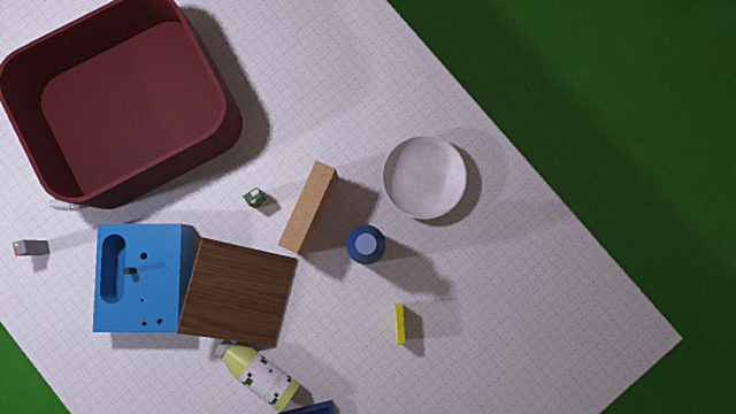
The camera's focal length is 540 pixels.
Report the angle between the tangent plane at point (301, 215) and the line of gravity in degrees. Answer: approx. 90°
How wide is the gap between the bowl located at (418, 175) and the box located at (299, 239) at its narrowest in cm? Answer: approx. 7.2 cm
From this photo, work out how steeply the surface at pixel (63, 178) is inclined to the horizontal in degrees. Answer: approx. 90°
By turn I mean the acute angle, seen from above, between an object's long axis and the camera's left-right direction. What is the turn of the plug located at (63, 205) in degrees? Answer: approx. 4°
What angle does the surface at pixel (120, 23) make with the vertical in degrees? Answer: approx. 0°
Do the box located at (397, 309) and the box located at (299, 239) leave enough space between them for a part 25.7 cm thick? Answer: no
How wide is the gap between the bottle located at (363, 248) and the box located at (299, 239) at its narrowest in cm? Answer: approx. 5.9 cm
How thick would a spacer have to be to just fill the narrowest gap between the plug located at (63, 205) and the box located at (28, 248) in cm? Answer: approx. 5.7 cm
